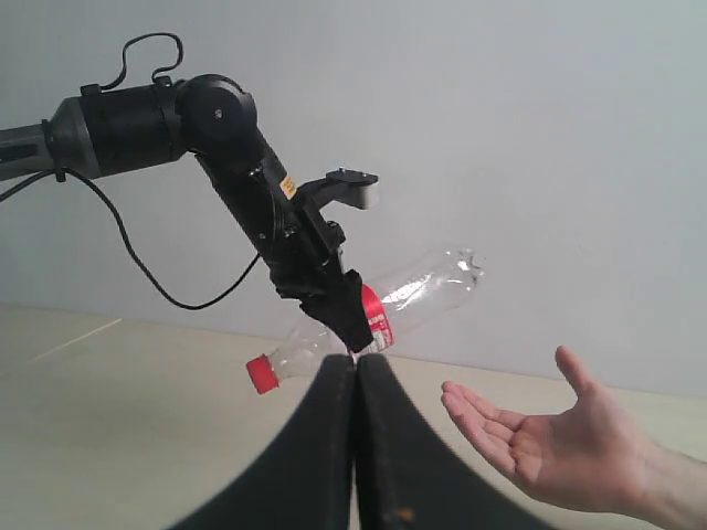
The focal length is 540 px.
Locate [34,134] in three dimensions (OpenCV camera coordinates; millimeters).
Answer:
(-224, -77, 389)

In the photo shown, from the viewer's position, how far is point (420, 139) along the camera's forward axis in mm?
717

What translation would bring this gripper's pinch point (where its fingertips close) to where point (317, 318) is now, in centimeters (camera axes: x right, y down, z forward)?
(-3.1, 3.3, 35.6)

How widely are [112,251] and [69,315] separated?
0.22m

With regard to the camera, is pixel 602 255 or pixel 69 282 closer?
pixel 602 255

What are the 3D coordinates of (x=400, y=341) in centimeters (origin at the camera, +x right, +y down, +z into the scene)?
(7.5, 15.0, 82.8)

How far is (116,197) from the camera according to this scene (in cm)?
100.8

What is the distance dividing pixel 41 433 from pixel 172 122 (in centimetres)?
55.1

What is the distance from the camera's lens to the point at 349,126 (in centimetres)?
75.4

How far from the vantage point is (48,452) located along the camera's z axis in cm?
68.3

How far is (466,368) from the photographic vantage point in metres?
0.79

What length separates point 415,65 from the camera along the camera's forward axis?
0.69 m

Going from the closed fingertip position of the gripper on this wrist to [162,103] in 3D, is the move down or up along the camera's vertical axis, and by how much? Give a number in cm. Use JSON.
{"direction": "up", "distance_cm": 13.5}

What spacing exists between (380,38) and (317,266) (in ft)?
1.25

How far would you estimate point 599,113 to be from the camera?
61.8 centimetres

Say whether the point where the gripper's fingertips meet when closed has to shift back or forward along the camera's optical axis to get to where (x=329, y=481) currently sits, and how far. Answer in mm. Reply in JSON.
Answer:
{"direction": "back", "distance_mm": 49}

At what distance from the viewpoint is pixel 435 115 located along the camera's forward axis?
0.70 m

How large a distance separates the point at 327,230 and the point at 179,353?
1.908 feet

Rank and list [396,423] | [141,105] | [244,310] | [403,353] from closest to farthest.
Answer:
[396,423]
[141,105]
[403,353]
[244,310]

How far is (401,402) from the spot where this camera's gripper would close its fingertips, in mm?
28

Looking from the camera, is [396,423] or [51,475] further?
[51,475]

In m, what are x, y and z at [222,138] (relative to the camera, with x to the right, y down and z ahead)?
(-0.094, -0.076, 0.398)

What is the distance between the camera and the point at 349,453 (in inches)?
3.61

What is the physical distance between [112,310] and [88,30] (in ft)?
1.78

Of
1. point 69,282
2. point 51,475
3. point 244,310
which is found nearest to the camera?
point 51,475

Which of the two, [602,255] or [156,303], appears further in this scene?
[156,303]

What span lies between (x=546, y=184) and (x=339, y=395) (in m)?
0.63
